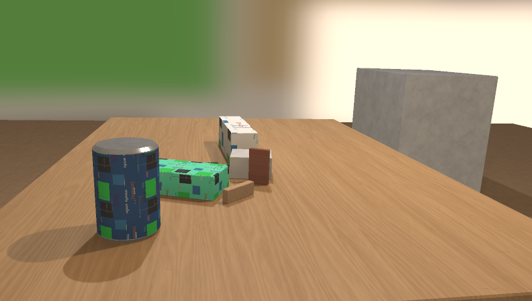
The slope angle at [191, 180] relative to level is 90°.
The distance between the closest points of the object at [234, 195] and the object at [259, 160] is 48 mm.
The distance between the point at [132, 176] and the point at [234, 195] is 192 mm.
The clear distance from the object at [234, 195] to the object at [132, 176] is 113 mm.
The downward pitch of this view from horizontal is 13°.
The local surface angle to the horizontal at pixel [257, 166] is 90°.
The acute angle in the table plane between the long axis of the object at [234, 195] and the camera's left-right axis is 52°.
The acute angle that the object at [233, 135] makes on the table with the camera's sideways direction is 77°.
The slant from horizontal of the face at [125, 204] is 90°.
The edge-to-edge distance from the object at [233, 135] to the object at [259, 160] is 98 mm.
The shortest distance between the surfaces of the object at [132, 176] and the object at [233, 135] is 284 mm.
